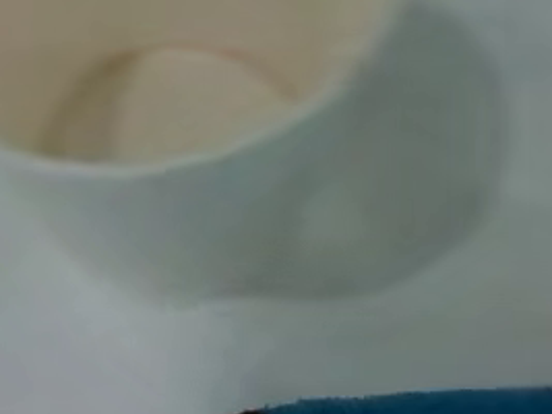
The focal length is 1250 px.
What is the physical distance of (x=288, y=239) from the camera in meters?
0.242

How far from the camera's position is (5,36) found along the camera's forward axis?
0.719 feet

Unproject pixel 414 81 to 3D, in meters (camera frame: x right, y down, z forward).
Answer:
(0.029, -0.026, 0.257)

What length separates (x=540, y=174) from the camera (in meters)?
0.249

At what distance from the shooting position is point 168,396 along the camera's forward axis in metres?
0.232

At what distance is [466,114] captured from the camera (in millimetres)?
254

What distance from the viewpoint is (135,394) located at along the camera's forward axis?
0.232 m

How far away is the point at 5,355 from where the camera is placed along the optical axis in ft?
0.771

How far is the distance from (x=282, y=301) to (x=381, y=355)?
0.021 meters

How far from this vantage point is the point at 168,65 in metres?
0.257

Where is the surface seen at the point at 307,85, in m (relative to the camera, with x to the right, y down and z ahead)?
(0.006, -0.024, 0.252)

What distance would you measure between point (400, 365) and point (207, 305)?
0.125 feet

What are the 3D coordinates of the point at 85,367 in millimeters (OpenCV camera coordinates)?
(-35, 30, 234)

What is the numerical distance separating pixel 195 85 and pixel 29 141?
0.118 ft

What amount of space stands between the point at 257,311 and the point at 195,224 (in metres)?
0.050

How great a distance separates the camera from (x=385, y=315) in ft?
0.781

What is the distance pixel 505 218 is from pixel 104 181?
10.7 centimetres
